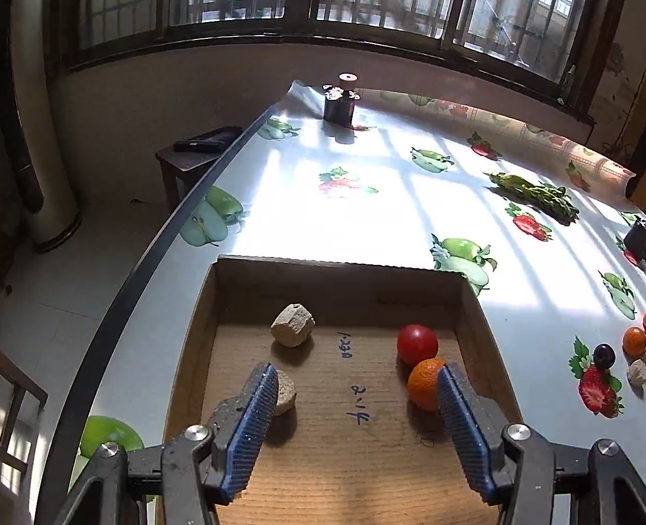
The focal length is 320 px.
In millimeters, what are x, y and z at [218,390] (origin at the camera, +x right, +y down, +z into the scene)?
(-73, 85, 199)

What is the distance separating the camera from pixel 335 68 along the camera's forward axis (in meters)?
1.090

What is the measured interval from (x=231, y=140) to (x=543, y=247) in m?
1.077

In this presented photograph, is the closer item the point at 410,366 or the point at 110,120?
the point at 410,366

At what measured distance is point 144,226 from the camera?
4.900 ft

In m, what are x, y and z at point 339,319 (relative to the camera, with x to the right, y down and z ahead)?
(0.012, 0.044, 0.249)

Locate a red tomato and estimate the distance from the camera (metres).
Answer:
(416, 343), 0.211 metres

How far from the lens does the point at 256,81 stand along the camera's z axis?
1145 millimetres

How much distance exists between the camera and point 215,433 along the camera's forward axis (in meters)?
0.075

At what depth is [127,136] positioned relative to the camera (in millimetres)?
1314

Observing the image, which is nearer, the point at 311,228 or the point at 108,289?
the point at 311,228

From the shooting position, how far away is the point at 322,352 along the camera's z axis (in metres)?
0.227

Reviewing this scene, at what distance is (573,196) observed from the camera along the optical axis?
50.5 centimetres

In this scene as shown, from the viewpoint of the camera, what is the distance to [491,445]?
0.062 metres

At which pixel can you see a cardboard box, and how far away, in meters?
[470,307], 0.235 meters

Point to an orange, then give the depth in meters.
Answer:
(424, 383), 0.185 meters

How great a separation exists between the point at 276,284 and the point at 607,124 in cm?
169.6

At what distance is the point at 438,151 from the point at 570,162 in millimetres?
373

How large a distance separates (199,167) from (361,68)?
0.700m

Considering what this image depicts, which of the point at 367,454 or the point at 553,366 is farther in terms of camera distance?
the point at 553,366
